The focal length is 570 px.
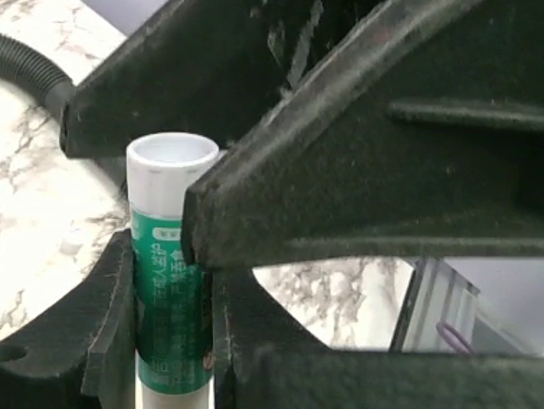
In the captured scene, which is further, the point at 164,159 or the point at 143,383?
the point at 164,159

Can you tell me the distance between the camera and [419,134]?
97 mm

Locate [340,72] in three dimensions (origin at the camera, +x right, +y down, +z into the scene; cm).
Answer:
(1.0, -2.0, 8.5)

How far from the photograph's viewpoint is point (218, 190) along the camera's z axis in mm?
79

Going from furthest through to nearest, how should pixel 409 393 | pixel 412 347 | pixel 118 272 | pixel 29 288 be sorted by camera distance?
1. pixel 412 347
2. pixel 29 288
3. pixel 118 272
4. pixel 409 393

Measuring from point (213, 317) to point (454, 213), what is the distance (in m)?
0.051

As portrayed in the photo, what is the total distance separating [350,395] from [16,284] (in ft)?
1.716

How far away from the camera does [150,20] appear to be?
0.410 feet

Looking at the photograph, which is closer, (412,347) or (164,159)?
(164,159)

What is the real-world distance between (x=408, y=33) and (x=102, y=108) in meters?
0.069

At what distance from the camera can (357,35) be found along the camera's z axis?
88mm

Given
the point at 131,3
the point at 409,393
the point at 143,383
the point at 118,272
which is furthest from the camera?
the point at 131,3

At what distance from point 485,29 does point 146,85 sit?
71 millimetres

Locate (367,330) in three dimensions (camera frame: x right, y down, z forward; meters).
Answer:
(0.113, 0.151, 0.707)

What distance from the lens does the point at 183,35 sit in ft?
0.421

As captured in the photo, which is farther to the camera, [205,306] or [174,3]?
[174,3]

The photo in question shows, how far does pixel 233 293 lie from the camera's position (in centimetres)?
10.3

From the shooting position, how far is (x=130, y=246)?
0.418 feet

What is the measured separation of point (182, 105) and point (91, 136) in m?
0.024

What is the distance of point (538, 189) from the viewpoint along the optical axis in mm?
118

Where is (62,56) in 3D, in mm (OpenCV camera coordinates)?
(-272, -192, 699)

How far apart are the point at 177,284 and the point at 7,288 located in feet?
1.440

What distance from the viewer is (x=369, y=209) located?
0.096m
